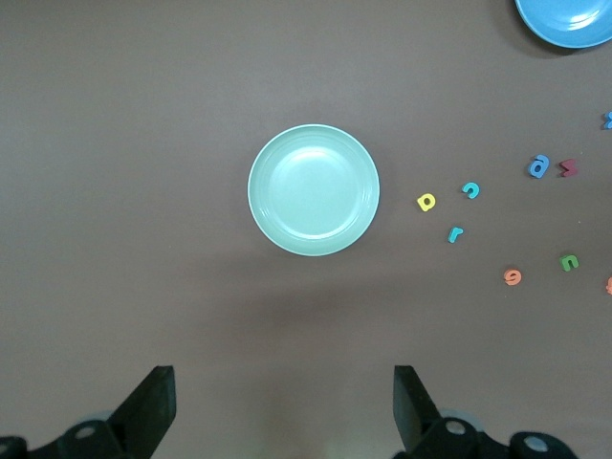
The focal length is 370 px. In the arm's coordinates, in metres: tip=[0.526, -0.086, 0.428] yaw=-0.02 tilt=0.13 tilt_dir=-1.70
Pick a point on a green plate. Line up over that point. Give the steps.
Green plate: at (313, 179)
Where the gripper would land: (305, 215)
Gap right in the image ≈ 0.013 m
Gap up in the image ≈ 0.055 m
Image right, in the arm's axes = (cos(yaw), sin(yaw)) = (cos(-0.02), sin(-0.02)) = (1.000, -0.020)
Image up, in the arm's axes = (-sin(yaw), cos(yaw)) = (0.020, 1.000)
Move = gap right × image right + gap up × image up = 0.013 × (1.000, -0.020) + 0.055 × (0.020, 1.000) = (0.014, 0.055) m
Target = tip + move = (0.526, -0.086) + (0.014, 0.055) = (0.540, -0.031) m
Distance to move = √(0.014² + 0.055²) = 0.057 m
Lined up to begin with (within 0.02 m)? 0.057 ≥ 0.02, so no
